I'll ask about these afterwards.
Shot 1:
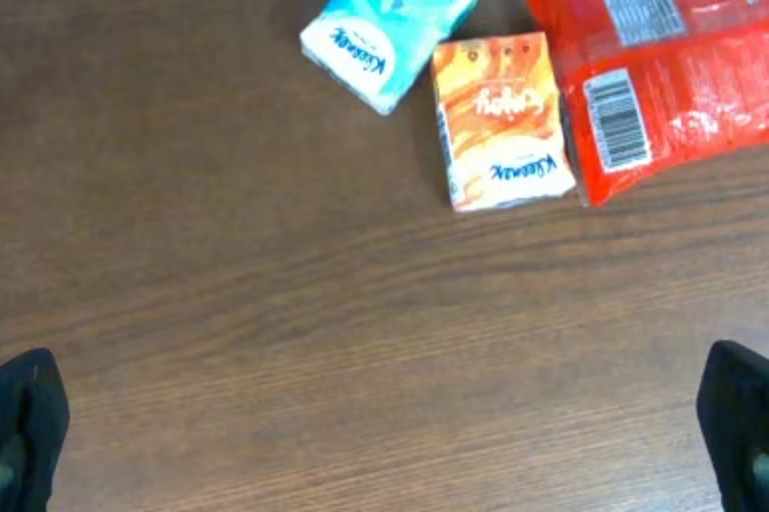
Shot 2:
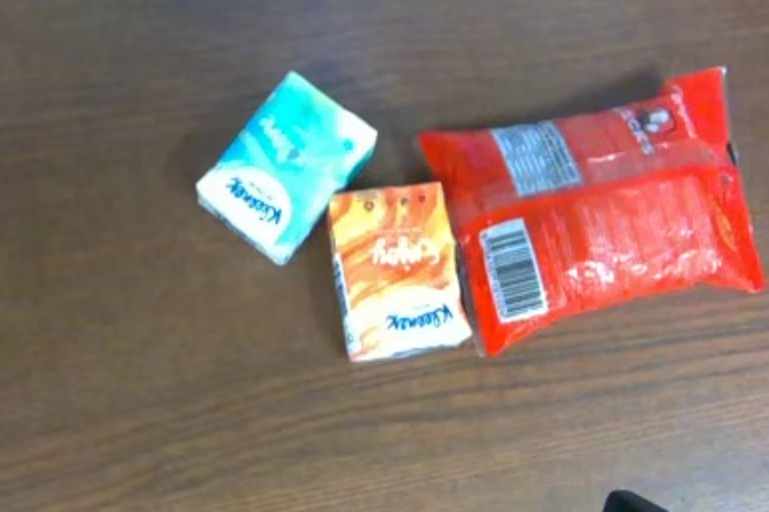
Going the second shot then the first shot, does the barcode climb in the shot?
Yes
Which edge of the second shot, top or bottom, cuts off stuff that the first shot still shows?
Bottom
